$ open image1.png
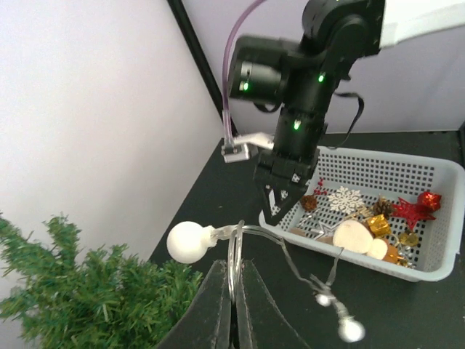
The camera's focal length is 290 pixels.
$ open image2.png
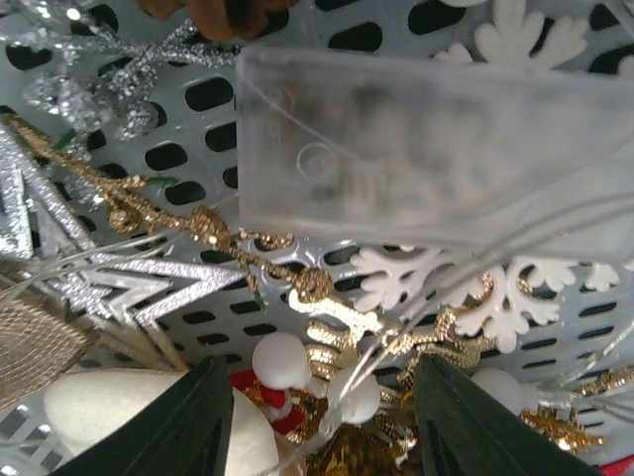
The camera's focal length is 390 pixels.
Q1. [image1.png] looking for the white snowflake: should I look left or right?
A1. right

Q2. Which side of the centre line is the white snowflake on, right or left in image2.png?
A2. right

